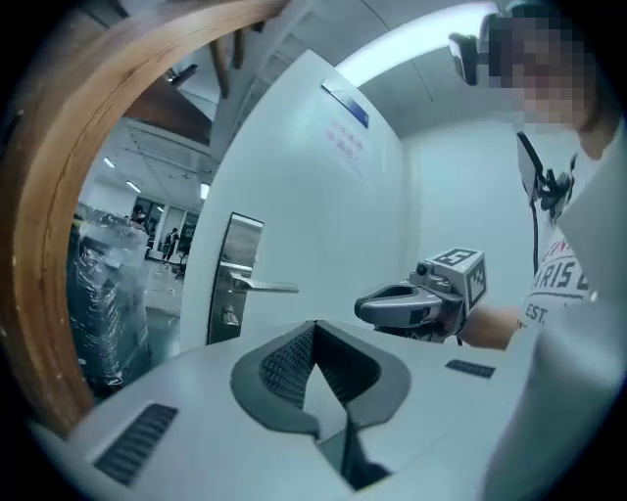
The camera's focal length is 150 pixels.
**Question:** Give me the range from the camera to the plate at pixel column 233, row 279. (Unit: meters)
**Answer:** 0.271

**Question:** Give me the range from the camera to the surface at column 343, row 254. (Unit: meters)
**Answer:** 0.471

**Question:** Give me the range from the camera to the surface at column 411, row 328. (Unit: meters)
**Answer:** 0.175

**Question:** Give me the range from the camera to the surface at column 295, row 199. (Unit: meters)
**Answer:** 0.366

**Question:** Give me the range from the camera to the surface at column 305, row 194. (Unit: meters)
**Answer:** 0.382

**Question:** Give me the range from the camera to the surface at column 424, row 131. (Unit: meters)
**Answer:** 0.758

